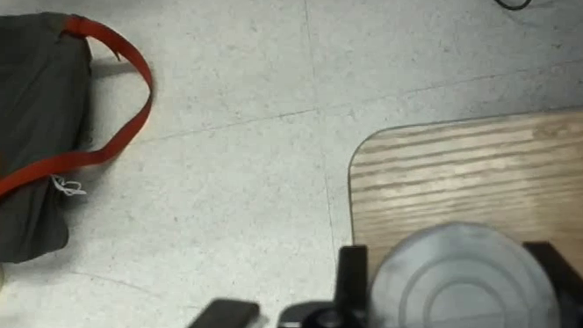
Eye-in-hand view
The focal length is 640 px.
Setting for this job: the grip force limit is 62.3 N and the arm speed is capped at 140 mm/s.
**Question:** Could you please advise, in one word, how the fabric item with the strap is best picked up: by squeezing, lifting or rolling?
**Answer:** Lifting

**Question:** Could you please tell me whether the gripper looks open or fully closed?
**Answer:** Open, around a round object

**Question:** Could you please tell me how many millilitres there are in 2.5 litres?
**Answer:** There are 2,500 millilitres in 2.5 litres.

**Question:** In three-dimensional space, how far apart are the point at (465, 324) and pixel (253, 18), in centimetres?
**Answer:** 95.4 cm

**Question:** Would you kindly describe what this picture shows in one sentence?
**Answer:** A round grey metallic-looking object sits between dark gripper parts near a wood-grain surface, with a dark grey fabric item with a red-orange strap on a pale tiled floor.

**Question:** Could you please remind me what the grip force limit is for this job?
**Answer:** The grip force limit is 62.3 N.

